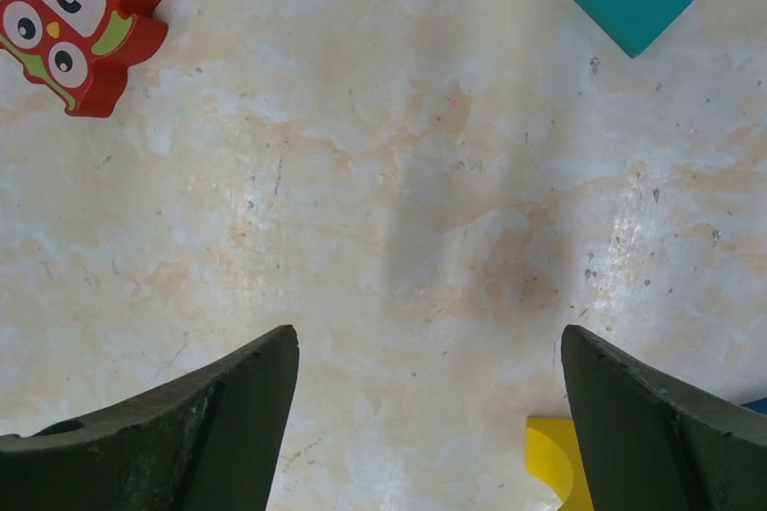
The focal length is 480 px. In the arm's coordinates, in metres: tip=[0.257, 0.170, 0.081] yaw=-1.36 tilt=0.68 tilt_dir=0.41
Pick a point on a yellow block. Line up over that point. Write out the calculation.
Yellow block: at (554, 460)
Going straight down, the gripper lands at: (455, 283)
Error right in the image ≈ 0.046 m
Error up in the image ≈ -0.071 m
Image right, in the arm's axes = (cos(yaw), sin(yaw)) = (cos(-1.36), sin(-1.36)) = (0.209, -0.978)
Image up, in the arm's axes = (-sin(yaw), cos(yaw)) = (0.978, 0.209)
Move = error right × image right + error up × image up = 0.046 × (0.209, -0.978) + (-0.071) × (0.978, 0.209) = (-0.060, -0.060) m
New position = tip + move = (0.257, 0.170) + (-0.060, -0.060) = (0.197, 0.110) m
Distance to move = √((-0.060)² + (-0.060)²) = 0.085 m
Already lined up (within 0.02 m)? 0.085 ≥ 0.02, so no
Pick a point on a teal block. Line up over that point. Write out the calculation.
Teal block: at (643, 26)
Going straight down, the gripper lands at: (455, 283)
Error right in the image ≈ 0.068 m
Error up in the image ≈ 0.101 m
Image right, in the arm's axes = (cos(yaw), sin(yaw)) = (cos(-1.36), sin(-1.36)) = (0.209, -0.978)
Image up, in the arm's axes = (-sin(yaw), cos(yaw)) = (0.978, 0.209)
Move = error right × image right + error up × image up = 0.068 × (0.209, -0.978) + 0.101 × (0.978, 0.209) = (0.113, -0.045) m
New position = tip + move = (0.257, 0.170) + (0.113, -0.045) = (0.370, 0.125) m
Distance to move = √(0.113² + (-0.045)²) = 0.122 m
Already lined up (within 0.02 m)? 0.122 ≥ 0.02, so no
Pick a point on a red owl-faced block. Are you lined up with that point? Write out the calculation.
Red owl-faced block: at (78, 39)
Going straight down, the gripper lands at: (455, 283)
Error right in the image ≈ -0.152 m
Error up in the image ≈ 0.101 m
Image right, in the arm's axes = (cos(yaw), sin(yaw)) = (cos(-1.36), sin(-1.36)) = (0.209, -0.978)
Image up, in the arm's axes = (-sin(yaw), cos(yaw)) = (0.978, 0.209)
Move = error right × image right + error up × image up = -0.152 × (0.209, -0.978) + 0.101 × (0.978, 0.209) = (0.067, 0.170) m
New position = tip + move = (0.257, 0.170) + (0.067, 0.170) = (0.324, 0.340) m
Distance to move = √(0.067² + 0.170²) = 0.183 m
Lined up (within 0.02 m)? 0.183 ≥ 0.02, so no
